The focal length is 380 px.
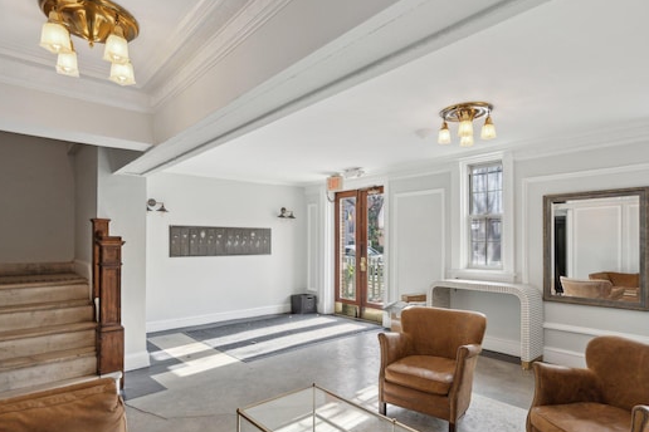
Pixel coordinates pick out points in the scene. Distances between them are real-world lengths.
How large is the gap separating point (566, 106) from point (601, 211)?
4.58ft

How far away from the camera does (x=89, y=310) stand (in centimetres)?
377

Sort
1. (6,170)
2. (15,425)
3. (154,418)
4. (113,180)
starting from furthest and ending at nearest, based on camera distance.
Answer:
(6,170), (113,180), (154,418), (15,425)

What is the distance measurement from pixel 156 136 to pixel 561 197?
4.03m

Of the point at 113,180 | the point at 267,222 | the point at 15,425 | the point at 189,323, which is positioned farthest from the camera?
the point at 267,222

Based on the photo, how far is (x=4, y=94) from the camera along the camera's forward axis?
7.84 feet

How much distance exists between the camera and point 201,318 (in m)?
5.98

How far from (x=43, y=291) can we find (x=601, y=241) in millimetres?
5675

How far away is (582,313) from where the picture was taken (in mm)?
3942

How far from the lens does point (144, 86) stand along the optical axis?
2.72 m

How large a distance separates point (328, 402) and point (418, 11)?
8.68 ft

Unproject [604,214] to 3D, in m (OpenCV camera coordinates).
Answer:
(2.84, -0.01, 3.84)

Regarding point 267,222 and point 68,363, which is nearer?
point 68,363

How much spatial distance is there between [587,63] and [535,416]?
2.15m

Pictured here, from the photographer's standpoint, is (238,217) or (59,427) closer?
(59,427)

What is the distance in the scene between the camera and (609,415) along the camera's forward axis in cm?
206

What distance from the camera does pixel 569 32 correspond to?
204 centimetres

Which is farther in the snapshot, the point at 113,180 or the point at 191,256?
the point at 191,256

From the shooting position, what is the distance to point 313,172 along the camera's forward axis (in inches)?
243

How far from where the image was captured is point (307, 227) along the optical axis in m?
7.42

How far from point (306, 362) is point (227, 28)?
3.44 metres

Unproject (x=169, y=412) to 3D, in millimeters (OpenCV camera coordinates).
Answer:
(-1241, 1578, 2973)

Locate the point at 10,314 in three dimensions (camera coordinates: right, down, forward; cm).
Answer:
(-284, 90, 342)
